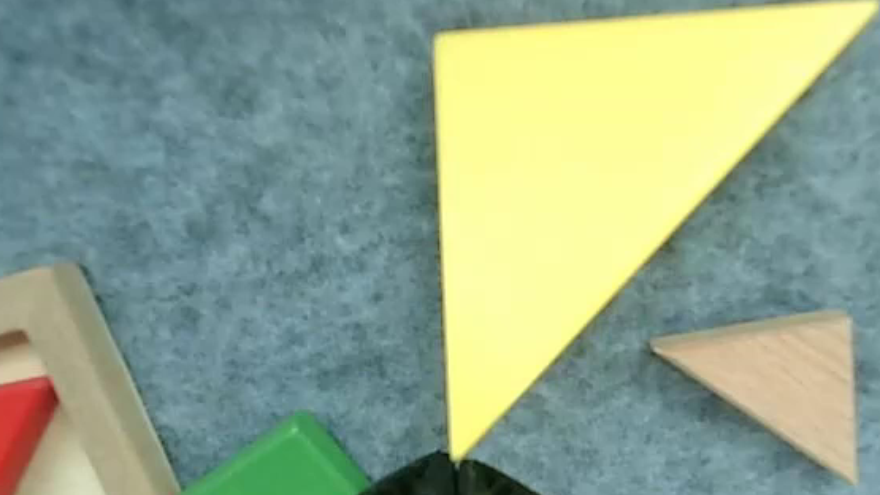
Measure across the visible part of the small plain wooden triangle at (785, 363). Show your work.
Actual size ~ 2.2 cm
Opposite edges: (750, 416), (821, 311)
Apparent size = sqrt((821 - 750)**2 + (416 - 311)**2) = 127 px
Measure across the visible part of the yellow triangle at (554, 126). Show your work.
Actual size ~ 4.5 cm
Opposite edges: (454, 32), (669, 233)
Apparent size = sqrt((669 - 454)**2 + (233 - 32)**2) = 294 px
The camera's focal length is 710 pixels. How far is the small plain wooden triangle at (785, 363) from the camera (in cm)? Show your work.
Distance from the camera = focal length * actual size / apparent size = 710 * 2.2 / 127 = 12.3 cm
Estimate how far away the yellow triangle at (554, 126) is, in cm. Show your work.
Distance from the camera = focal length * actual size / apparent size = 710 * 4.5 / 294 = 10.9 cm
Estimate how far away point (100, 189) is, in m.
0.130
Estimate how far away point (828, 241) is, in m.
0.126
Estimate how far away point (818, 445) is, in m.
0.131
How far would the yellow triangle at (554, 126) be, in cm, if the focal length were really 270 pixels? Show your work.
Distance from the camera = focal length * actual size / apparent size = 270 * 4.5 / 294 = 4.1 cm
